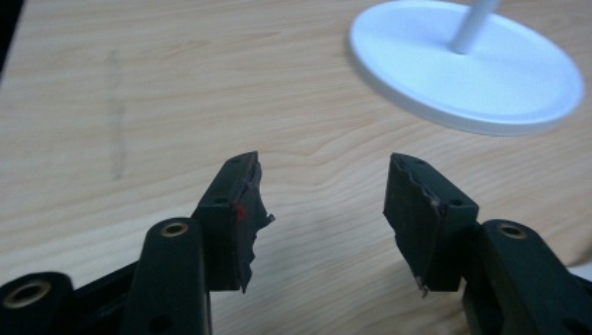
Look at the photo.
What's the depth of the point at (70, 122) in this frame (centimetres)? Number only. 21.6
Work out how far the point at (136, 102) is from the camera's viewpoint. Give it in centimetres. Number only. 23.3
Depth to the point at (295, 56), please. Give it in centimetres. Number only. 28.5
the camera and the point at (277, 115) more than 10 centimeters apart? yes
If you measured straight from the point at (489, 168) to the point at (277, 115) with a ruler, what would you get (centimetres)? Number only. 15.8
